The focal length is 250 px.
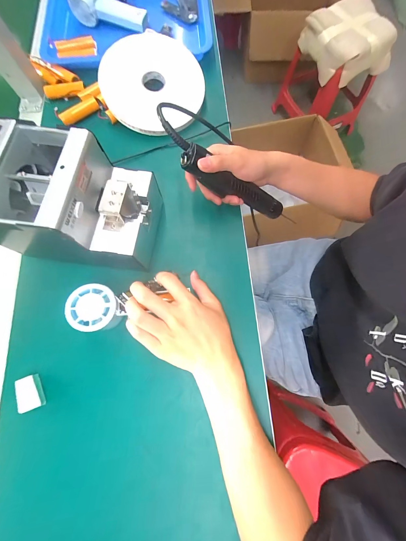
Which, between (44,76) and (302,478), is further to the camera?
(302,478)

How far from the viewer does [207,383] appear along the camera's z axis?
299 mm

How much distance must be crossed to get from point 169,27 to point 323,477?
3.319ft

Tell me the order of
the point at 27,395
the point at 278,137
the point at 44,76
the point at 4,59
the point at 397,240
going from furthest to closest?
the point at 278,137 → the point at 44,76 → the point at 4,59 → the point at 27,395 → the point at 397,240

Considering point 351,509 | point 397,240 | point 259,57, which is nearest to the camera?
point 351,509

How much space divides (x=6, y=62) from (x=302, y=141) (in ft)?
3.19

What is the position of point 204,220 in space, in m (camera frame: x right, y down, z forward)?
(0.007, -0.085, 0.408)

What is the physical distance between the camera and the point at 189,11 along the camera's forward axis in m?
0.50

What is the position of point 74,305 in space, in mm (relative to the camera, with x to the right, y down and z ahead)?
(-153, 41, 320)

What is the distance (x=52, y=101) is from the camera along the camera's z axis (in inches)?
18.86

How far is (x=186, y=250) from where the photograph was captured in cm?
38.7

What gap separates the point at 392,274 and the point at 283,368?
0.32m

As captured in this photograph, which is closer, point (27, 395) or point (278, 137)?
point (27, 395)

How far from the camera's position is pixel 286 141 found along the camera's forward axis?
98.1 cm

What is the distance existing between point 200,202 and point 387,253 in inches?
11.04

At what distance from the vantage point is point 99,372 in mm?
369

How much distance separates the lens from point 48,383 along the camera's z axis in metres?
0.37

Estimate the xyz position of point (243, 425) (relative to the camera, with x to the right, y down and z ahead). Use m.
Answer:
(0.048, 0.172, 0.287)

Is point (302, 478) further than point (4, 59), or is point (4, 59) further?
point (302, 478)

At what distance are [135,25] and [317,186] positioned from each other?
50.9 cm

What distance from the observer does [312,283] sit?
18.71 inches

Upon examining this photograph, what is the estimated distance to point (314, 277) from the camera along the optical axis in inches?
19.02

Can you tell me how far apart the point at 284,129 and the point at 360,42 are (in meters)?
0.47
